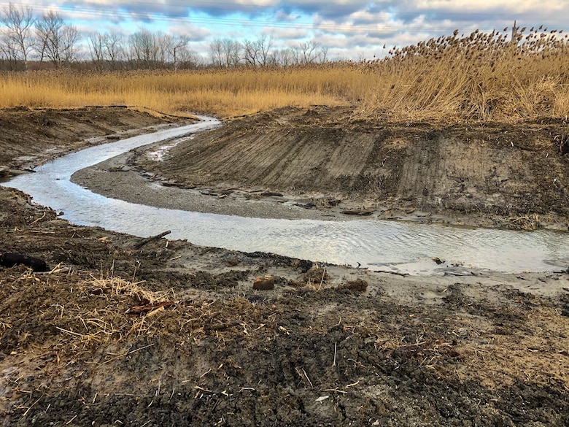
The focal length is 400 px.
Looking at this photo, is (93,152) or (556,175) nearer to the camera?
(556,175)

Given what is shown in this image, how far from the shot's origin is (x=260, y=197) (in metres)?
7.79

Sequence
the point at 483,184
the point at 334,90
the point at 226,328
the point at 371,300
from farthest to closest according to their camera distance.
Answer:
the point at 334,90
the point at 483,184
the point at 371,300
the point at 226,328

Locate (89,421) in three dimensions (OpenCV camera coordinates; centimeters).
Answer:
(-100, 107, 204)

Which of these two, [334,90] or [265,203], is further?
[334,90]

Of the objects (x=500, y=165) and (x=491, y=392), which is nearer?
(x=491, y=392)

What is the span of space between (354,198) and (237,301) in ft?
15.3

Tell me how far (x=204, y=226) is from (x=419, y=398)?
15.6 ft

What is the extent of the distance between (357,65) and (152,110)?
10494mm

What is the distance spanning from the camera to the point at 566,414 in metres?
2.05

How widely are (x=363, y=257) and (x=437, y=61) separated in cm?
752

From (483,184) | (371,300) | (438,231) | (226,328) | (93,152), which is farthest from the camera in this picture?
(93,152)

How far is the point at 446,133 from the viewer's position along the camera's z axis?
865 centimetres

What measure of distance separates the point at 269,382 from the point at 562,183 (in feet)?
22.6

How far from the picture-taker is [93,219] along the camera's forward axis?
21.8 feet

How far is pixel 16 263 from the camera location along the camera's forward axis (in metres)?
3.88

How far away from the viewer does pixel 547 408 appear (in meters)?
2.10

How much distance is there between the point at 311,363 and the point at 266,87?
21.8 metres

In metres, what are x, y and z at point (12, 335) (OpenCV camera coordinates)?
(-1.83, 0.82, 2.67)

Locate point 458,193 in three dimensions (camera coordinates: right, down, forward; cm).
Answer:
(316, -37, 721)

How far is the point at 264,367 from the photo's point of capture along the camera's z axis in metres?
2.46

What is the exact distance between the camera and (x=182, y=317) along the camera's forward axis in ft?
9.64

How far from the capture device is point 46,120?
44.9 feet
